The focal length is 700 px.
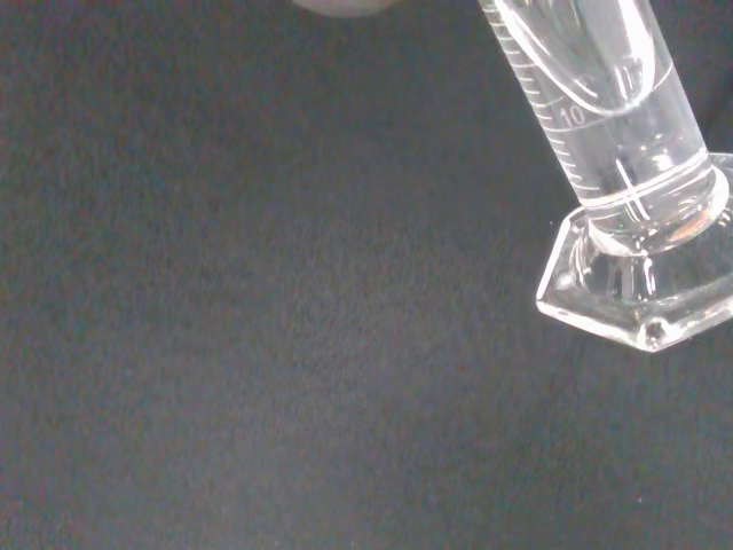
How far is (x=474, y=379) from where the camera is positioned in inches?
11.74

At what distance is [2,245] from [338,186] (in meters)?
0.135

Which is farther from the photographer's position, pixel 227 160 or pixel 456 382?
pixel 456 382

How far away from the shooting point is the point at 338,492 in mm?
312

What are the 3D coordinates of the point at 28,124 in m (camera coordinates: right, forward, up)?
(-0.129, 0.267, 0.057)

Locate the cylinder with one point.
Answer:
[596,103]

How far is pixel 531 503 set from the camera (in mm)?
315

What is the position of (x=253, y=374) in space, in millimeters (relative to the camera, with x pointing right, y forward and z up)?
(-49, 296, -42)

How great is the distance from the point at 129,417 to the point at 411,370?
12.2 centimetres

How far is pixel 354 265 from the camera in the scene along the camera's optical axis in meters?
0.284

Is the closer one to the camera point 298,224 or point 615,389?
point 298,224

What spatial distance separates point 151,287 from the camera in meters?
0.285

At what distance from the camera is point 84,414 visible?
30.0cm

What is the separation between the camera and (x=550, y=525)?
0.318 metres

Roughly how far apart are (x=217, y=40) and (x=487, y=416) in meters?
0.188

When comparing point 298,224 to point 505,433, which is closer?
point 298,224

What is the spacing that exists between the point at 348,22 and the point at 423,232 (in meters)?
0.084

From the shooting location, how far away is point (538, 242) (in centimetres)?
28.2
